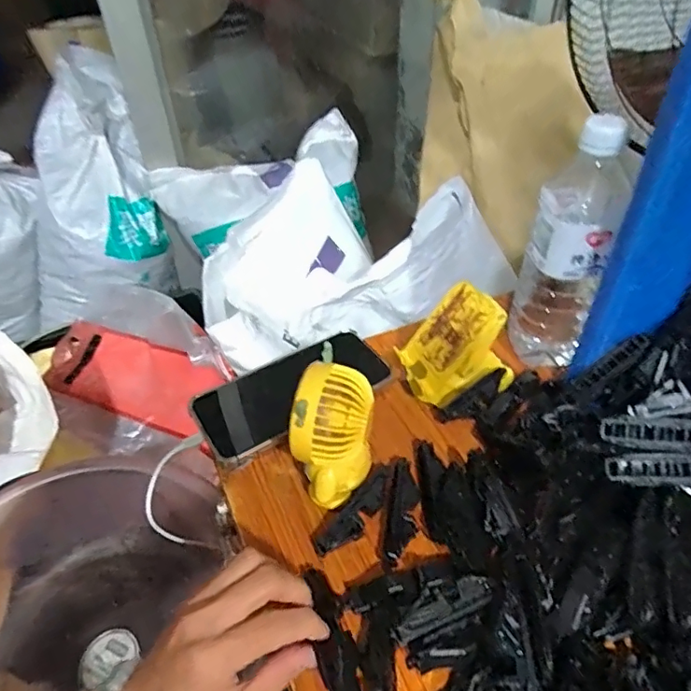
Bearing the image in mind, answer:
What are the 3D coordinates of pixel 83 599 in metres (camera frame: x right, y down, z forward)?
(-0.313, 0.304, 0.631)

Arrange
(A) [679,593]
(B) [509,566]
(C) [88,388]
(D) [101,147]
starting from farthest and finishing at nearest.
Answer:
(D) [101,147]
(C) [88,388]
(B) [509,566]
(A) [679,593]

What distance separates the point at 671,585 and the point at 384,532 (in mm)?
172

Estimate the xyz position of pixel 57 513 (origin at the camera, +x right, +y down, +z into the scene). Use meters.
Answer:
(-0.334, 0.194, 0.612)

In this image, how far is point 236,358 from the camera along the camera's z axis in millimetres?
576

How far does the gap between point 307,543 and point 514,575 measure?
5.36 inches

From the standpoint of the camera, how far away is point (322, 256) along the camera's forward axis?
2.852 feet

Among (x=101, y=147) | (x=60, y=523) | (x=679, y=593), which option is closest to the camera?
(x=679, y=593)

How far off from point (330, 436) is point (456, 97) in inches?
31.07

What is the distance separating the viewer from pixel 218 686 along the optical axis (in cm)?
26.3

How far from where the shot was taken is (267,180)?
1043 mm

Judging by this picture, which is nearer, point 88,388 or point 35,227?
point 88,388

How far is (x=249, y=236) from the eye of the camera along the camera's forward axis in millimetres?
804

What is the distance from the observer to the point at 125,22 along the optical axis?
91.6 cm

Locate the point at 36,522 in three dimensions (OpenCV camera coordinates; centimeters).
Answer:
(-35.4, 20.3, 60.7)

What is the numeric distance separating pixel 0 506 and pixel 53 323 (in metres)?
0.63

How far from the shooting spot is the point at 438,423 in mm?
445

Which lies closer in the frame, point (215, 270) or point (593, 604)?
point (593, 604)

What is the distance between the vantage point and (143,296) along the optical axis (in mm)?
868

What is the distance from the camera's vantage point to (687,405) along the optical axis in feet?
1.11

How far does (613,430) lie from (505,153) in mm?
743

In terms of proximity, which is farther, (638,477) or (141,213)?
(141,213)

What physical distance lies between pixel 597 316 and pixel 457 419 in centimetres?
13.7
